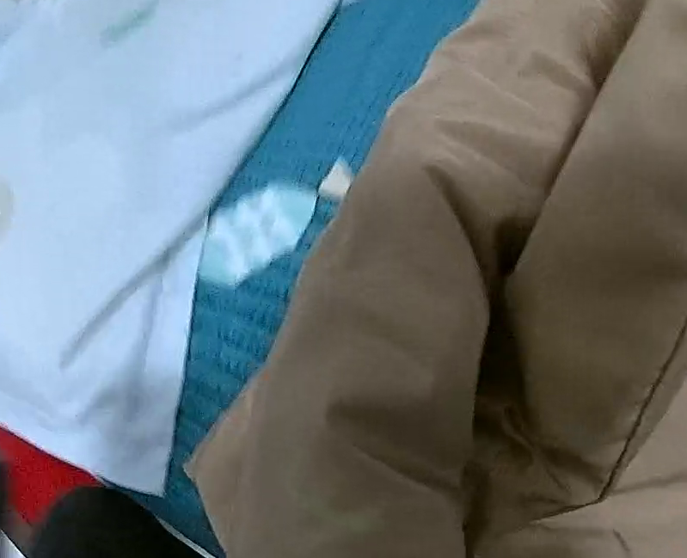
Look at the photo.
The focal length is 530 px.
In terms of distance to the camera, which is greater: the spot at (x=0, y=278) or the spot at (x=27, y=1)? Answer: spot at (x=27, y=1)
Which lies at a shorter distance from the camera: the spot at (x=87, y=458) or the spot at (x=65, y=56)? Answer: spot at (x=87, y=458)
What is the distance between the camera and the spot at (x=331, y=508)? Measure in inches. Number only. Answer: 2.8
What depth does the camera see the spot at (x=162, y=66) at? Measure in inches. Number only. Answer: 15.3
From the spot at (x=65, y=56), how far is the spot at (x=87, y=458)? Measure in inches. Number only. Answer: 14.1
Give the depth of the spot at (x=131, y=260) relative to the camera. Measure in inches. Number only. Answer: 13.4
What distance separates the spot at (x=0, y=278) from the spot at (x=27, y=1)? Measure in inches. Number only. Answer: 13.3
